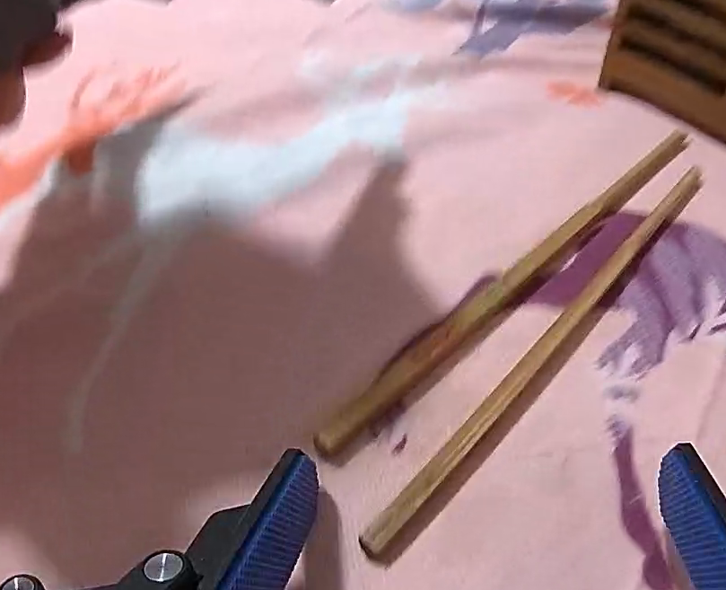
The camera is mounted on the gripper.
closer to camera: the point at column 400, row 525 or the point at column 533, row 379?
The point at column 400, row 525 is closest.
Tell me the distance between the camera and the point at column 237, row 116.
Its depth is about 237 mm.
Looking at this photo, what's the depth of the point at column 406, row 363?
The point at column 406, row 363 sits about 147 mm away.
